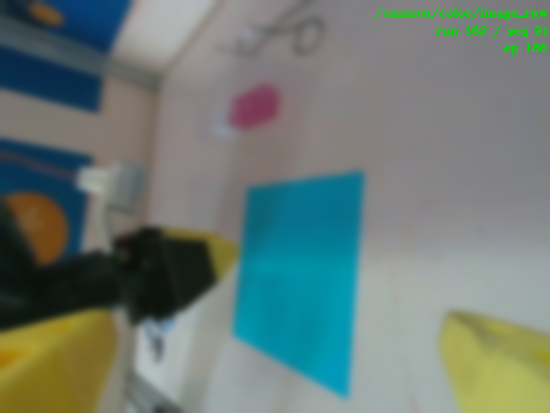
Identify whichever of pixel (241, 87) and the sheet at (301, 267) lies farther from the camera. Looks like pixel (241, 87).
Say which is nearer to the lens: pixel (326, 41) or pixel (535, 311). Closer: pixel (535, 311)
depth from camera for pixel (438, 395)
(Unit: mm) Pixel (438, 395) sits about 225 millimetres away.
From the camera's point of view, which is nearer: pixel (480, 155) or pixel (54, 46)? The nearer one is pixel (480, 155).
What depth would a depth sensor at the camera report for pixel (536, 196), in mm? That's 196 millimetres.
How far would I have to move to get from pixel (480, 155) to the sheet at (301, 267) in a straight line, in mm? I get 195 millimetres.
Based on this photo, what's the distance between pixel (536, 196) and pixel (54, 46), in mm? Roughly 936 millimetres in a straight line.
